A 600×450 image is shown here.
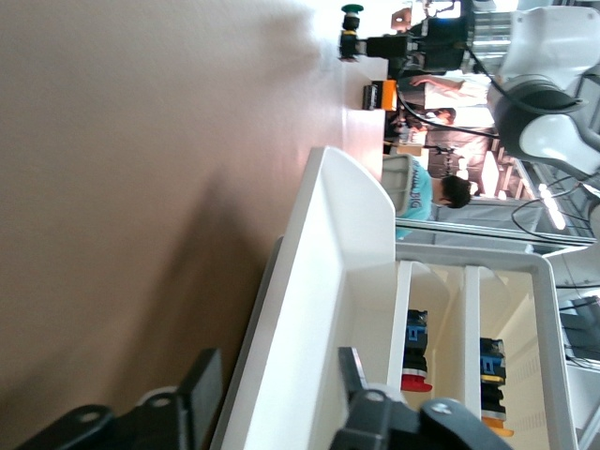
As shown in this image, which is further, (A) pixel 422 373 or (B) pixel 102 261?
(A) pixel 422 373

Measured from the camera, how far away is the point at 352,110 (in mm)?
801

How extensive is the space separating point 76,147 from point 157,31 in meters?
0.090

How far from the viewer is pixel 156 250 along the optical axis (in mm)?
233

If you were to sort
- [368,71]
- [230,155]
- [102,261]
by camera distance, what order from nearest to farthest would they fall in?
[102,261]
[230,155]
[368,71]

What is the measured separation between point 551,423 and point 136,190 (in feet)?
1.154

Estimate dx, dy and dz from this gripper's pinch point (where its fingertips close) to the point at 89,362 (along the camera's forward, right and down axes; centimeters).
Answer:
(2.9, -10.4, 0.9)

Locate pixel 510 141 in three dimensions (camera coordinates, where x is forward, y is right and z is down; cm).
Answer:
(54.0, 31.1, -13.2)

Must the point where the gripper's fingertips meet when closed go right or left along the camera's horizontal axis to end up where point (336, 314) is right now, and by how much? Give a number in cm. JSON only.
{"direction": "right", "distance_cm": 4.4}

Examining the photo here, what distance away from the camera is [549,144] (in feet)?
1.721

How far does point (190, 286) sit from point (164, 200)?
73 millimetres

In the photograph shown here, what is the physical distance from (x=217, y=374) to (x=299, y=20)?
0.416 meters

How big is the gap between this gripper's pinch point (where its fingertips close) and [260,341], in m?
0.054

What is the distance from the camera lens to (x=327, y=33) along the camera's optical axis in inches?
21.76

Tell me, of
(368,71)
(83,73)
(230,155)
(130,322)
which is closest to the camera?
(83,73)

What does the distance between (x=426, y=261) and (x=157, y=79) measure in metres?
0.301

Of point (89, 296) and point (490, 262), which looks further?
point (490, 262)

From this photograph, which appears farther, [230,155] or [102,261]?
[230,155]

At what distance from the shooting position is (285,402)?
271 mm

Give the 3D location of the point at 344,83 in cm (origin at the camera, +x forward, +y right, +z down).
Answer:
(70.1, 8.0, -28.1)

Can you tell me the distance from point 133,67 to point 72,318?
0.450 feet

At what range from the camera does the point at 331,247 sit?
13.84 inches

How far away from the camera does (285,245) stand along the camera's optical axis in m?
0.239

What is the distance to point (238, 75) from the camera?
308 mm

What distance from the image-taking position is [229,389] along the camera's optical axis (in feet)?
1.144

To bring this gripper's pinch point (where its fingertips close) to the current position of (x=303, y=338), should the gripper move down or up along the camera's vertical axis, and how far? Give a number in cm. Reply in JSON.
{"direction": "down", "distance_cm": 2.8}

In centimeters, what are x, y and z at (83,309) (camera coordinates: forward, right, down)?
(18.6, -11.3, 4.2)
